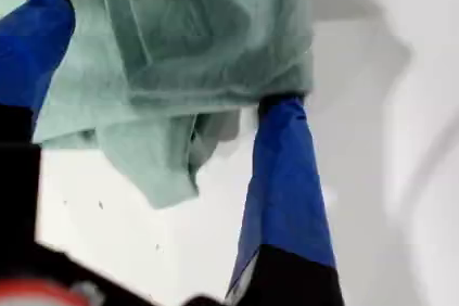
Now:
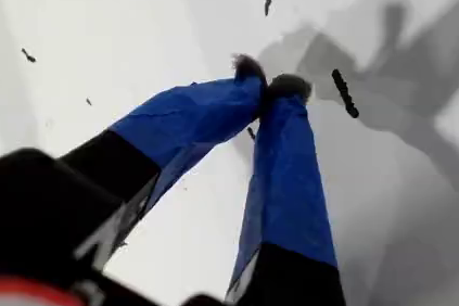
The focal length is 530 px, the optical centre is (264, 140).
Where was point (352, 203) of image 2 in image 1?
out of view
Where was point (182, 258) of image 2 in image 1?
out of view
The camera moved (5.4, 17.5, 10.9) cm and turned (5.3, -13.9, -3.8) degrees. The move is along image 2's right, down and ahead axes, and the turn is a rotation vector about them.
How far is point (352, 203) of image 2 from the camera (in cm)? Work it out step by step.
In image 1: out of view, so can't triangulate
Depth ~ 18.8 cm
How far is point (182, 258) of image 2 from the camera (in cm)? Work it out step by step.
In image 1: out of view, so can't triangulate
Depth ~ 24.1 cm
